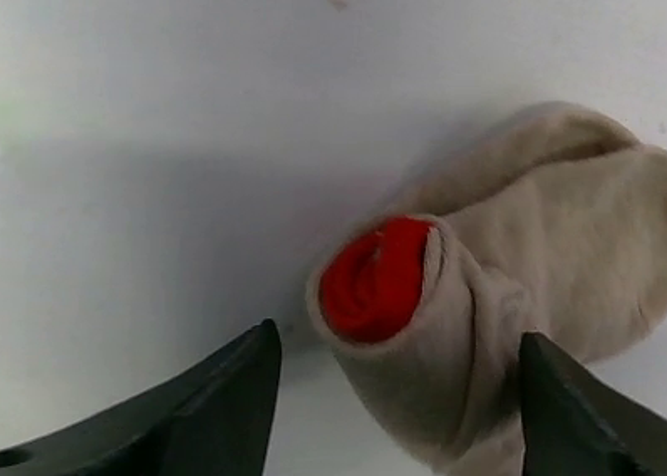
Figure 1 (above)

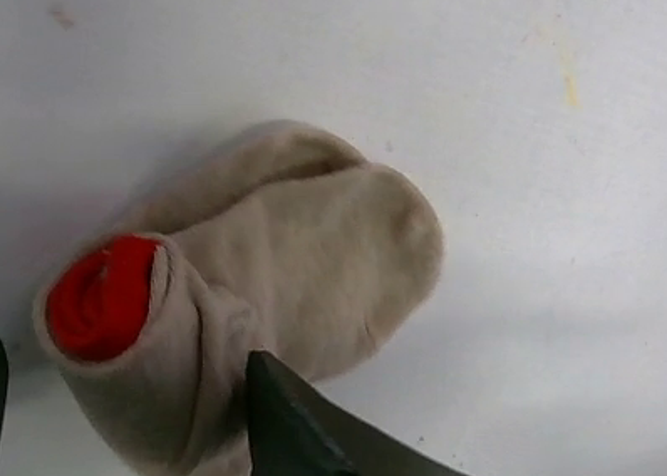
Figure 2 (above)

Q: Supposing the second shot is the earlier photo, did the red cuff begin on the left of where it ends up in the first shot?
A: Yes
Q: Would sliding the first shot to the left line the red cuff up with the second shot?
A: Yes
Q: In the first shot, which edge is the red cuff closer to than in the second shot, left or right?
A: Right
